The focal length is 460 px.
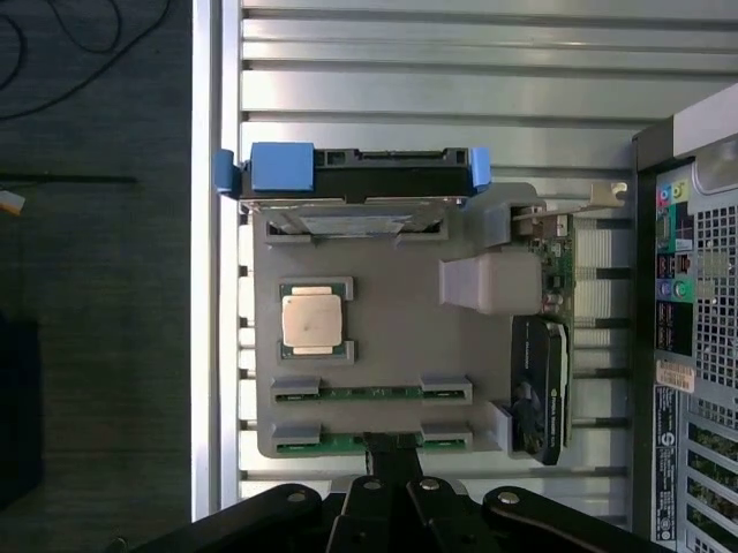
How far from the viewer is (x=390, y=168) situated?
0.647 ft

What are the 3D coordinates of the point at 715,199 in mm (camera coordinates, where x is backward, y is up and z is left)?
(-286, 52, -221)

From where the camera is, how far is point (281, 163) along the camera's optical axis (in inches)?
7.53

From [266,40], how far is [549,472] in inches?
16.05

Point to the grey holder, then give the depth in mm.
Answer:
(473, 345), 348 mm

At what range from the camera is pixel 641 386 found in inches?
13.59

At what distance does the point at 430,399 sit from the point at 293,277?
134 mm

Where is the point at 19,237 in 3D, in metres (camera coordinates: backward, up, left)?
(-1.182, 0.116, 0.920)

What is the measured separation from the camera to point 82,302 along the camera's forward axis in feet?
3.882

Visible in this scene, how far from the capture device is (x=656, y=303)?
0.340 metres

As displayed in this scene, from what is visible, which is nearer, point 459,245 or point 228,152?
point 228,152

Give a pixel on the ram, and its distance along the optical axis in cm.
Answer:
[340,438], 33.9 cm

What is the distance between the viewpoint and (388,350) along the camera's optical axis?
13.59 inches

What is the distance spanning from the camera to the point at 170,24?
119.9 centimetres

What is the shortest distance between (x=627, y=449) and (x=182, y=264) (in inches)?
43.21

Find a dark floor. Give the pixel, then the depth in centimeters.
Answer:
(92, 323), 118.3 centimeters

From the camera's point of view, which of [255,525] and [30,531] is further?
[30,531]

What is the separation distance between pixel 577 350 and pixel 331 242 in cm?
21.2

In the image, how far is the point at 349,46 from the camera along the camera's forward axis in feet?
1.156

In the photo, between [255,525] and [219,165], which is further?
[219,165]
